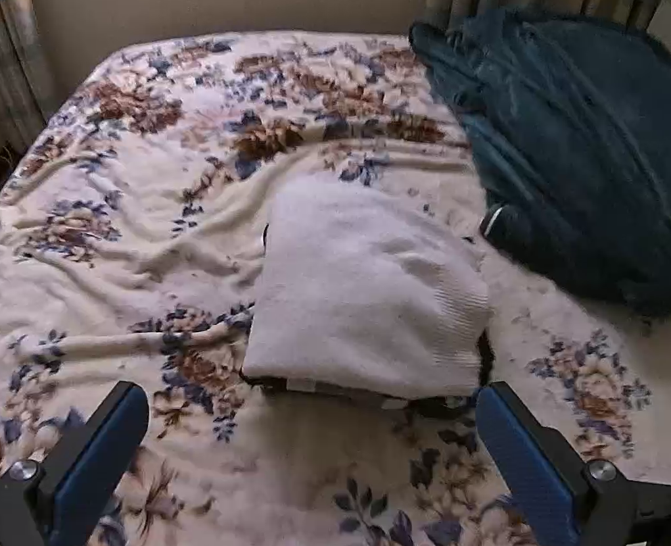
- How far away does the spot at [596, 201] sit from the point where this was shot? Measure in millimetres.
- Approx. 550 mm
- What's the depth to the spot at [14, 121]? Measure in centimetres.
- Approx. 131 cm
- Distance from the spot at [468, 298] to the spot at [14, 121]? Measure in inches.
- Approx. 77 in
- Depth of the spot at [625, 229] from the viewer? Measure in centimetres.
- Approx. 51 cm
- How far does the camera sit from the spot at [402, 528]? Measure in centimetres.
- Approx. 39 cm
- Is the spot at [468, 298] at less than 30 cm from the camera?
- No
